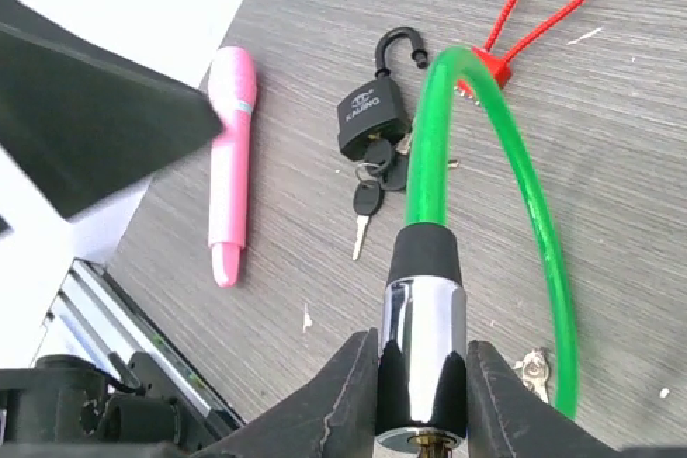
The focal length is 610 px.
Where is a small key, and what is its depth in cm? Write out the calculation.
Position in the image: (367, 197)
Endpoints: (352, 258), (372, 181)
Size in pixels = sqrt((372 - 352)^2 + (258 - 181)^2) = 80 px
Real size ≈ 6.3 cm
Depth = focal length * real size / size in pixels = 610 * 6.3 / 80 = 48.0 cm
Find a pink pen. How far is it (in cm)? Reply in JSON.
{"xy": [231, 76], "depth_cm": 57.0}
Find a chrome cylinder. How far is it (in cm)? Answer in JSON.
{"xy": [420, 368], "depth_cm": 13.6}
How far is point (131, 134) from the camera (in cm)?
15.6
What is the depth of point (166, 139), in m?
0.155
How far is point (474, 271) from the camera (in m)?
0.410
